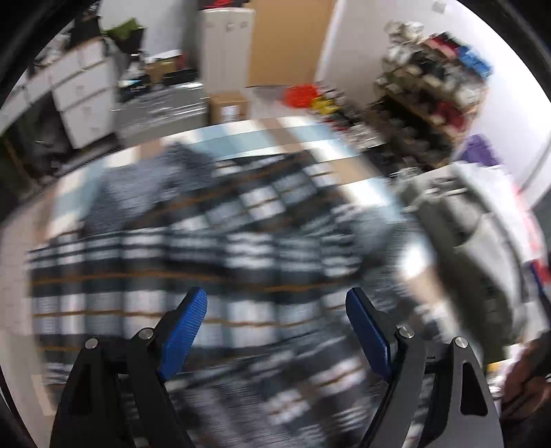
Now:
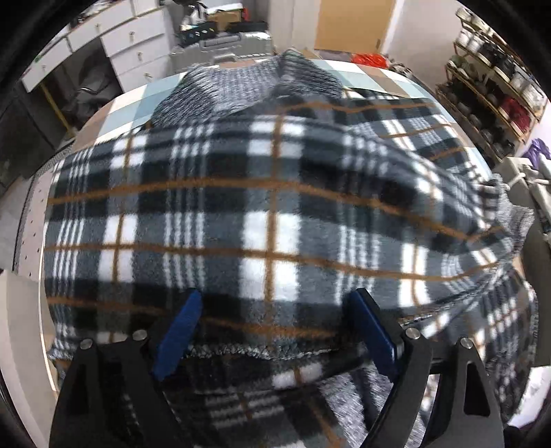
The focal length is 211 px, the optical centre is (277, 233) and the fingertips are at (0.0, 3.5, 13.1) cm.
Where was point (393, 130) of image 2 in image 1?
[258, 199]
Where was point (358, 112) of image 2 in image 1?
[223, 193]
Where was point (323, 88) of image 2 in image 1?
[197, 174]
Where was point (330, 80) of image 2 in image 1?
[203, 164]
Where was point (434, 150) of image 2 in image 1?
[303, 205]
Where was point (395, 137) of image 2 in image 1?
[260, 205]
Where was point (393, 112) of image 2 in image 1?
[257, 182]
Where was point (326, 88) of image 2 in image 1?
[200, 173]
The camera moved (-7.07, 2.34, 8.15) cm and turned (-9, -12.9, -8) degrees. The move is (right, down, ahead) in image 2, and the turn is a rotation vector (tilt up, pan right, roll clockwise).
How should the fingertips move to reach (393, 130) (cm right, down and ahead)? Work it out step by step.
Match in image 1: (258, 199)
Lens distortion: too large to triangulate
Depth by eye ≈ 19.6 cm
Right of the camera ≈ 13.5 cm
Down from the camera ≈ -12.0 cm
From the fingertips = (right, down, depth) − fingertips = (13.5, -12.0, 19.6) − (0.0, 3.5, 13.1) = (13.5, -15.5, 6.5) cm
Between the fingers? no
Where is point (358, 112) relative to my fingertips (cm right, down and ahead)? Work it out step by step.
Match in image 1: (223, 193)
Lens distortion: too large to triangulate
Depth by eye ≈ 19.8 cm
Right of the camera ≈ 9.2 cm
Down from the camera ≈ -13.7 cm
From the fingertips = (right, down, depth) − fingertips = (9.2, -13.7, 19.8) − (0.0, 3.5, 13.1) = (9.2, -17.2, 6.7) cm
Between the fingers? no
